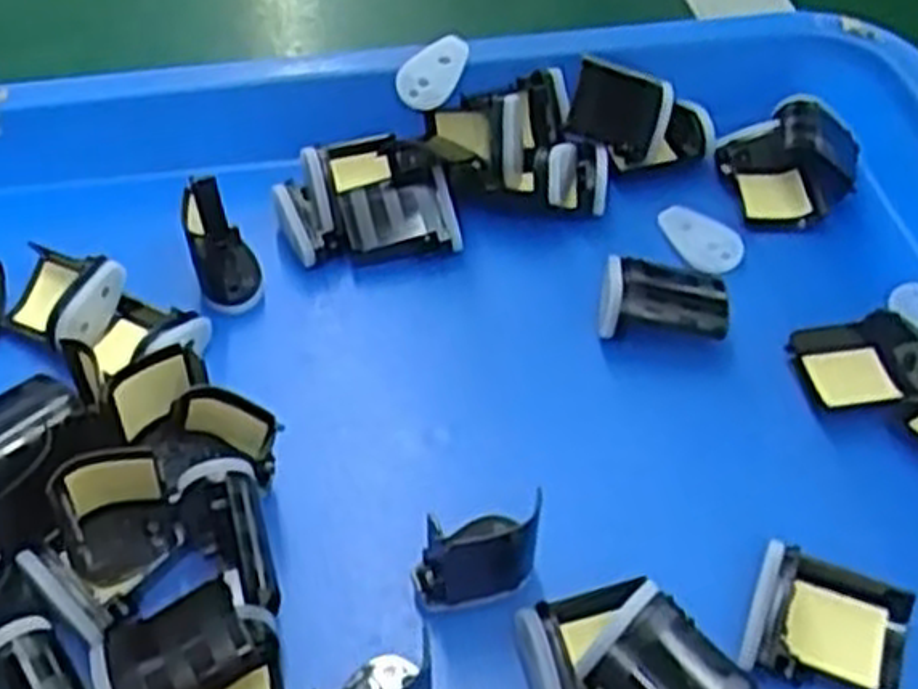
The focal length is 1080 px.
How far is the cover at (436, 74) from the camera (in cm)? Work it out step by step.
Edges: (403, 104), (466, 42)
Actual size: about 3.6 cm
Size in the image = sqrt((466 - 403)^2 + (104 - 42)^2) = 88 px
Depth = focal length * actual size / size in the image = 1080 * 3.6 / 88 = 44.2 cm
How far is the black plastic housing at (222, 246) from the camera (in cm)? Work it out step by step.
Edges: (199, 177), (239, 315)
Actual size: about 5.3 cm
Size in the image = sqrt((239 - 199)^2 + (315 - 177)^2) = 144 px
Depth = focal length * actual size / size in the image = 1080 * 5.3 / 144 = 39.8 cm
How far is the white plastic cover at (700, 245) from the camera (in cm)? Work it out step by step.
Edges: (657, 217), (744, 258)
Actual size: about 3.6 cm
Size in the image = sqrt((744 - 657)^2 + (258 - 217)^2) = 96 px
Depth = focal length * actual size / size in the image = 1080 * 3.6 / 96 = 40.5 cm
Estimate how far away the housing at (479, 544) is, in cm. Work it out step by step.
Edges: (414, 570), (537, 541)
Actual size: about 3.6 cm
Size in the image = sqrt((537 - 414)^2 + (570 - 541)^2) = 126 px
Depth = focal length * actual size / size in the image = 1080 * 3.6 / 126 = 30.9 cm
